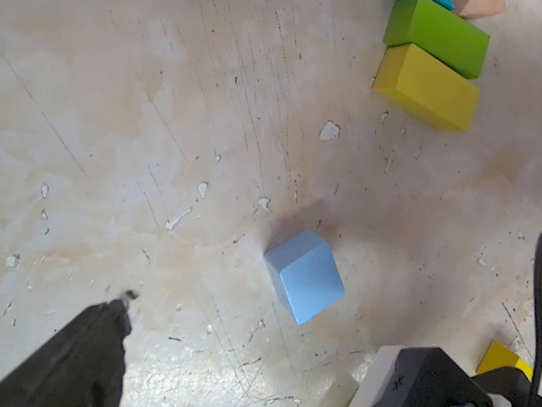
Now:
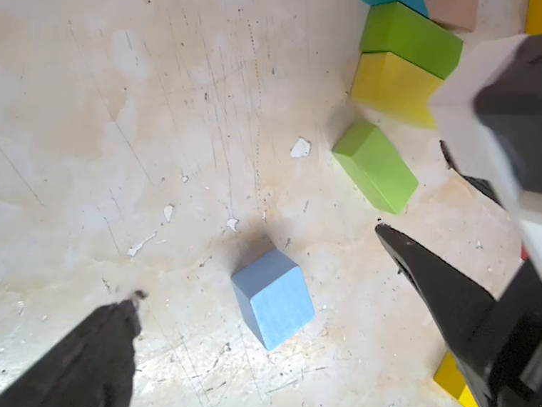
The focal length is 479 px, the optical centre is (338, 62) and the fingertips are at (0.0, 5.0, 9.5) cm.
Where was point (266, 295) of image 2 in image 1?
[297, 275]
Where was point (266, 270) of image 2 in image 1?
[297, 250]
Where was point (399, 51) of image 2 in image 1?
[421, 43]
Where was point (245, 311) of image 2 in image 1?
[278, 289]
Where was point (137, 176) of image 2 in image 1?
[173, 154]
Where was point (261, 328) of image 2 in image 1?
[293, 307]
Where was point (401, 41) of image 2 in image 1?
[423, 33]
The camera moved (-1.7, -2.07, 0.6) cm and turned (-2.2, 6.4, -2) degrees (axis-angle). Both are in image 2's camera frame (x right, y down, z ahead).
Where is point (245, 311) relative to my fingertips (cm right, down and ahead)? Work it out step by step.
Same point in image 1: (278, 289)
Lens distortion: small
Without the rotation = (278, 289) rotated by (2.2, -6.4, 2) degrees = (217, 268)
Disparity in y = 268 - 311 = -43 px
Pixels from centre = 268 - 62 = 206 px
Depth = (focal length · move down - pixels from centre · move ahead) / disparity = (479 · (-2.07) - 206 · 0.6) / (-43) = (-991.53 - 123.6) / (-43) = -1115.13 / (-43) = 25.9 cm
Right of the camera ≈ -5.1 cm
Down from the camera ≈ 12.7 cm
From the fingertips = (right, down, depth) - fingertips = (-5.1, 12.7, 25.9) - (0.0, 5.0, 9.5) = (-5.1, 7.7, 16.4) cm
If I closed now, would that point be between the fingertips? no
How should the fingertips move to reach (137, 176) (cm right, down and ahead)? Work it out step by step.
Same point in image 1: (173, 154)
Lens distortion: small
Without the rotation = (173, 154) rotated by (2.2, -6.4, 2) degrees = (109, 132)
Disparity in y = 132 - 176 = -44 px
Pixels from centre = 132 - 62 = 70 px
Depth = (focal length · move down - pixels from centre · move ahead) / disparity = (479 · (-2.07) - 70 · 0.6) / (-44) = (-991.53 - 42) / (-44) = -1033.53 / (-44) = 23.5 cm
Right of the camera ≈ -9.9 cm
Down from the camera ≈ 5.2 cm
From the fingertips = (right, down, depth) - fingertips = (-9.9, 5.2, 23.5) - (0.0, 5.0, 9.5) = (-9.9, 0.2, 14.0) cm
If I closed now, would that point be between the fingertips? no
